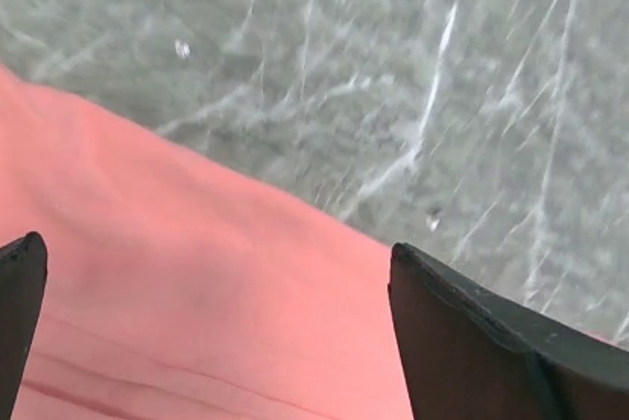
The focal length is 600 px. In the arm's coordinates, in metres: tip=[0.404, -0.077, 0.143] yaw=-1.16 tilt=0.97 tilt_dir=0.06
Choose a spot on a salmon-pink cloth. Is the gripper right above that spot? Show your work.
Salmon-pink cloth: at (213, 399)
Going straight down, the gripper lands at: (98, 224)
Error right in the image ≈ 0.058 m
Error up in the image ≈ -0.086 m
Image right, in the arm's axes = (cos(yaw), sin(yaw)) = (cos(-1.16), sin(-1.16)) = (0.399, -0.917)
Image up, in the arm's axes = (-sin(yaw), cos(yaw)) = (0.917, 0.399)
Move = error right × image right + error up × image up = 0.058 × (0.399, -0.917) + (-0.086) × (0.917, 0.399) = (-0.056, -0.087) m
Target = tip + move = (0.404, -0.077) + (-0.056, -0.087) = (0.348, -0.164) m
Length of the move = √((-0.056)² + (-0.087)²) = 0.103 m
Lined up (within 0.02 m)? 0.103 ≥ 0.02, so no
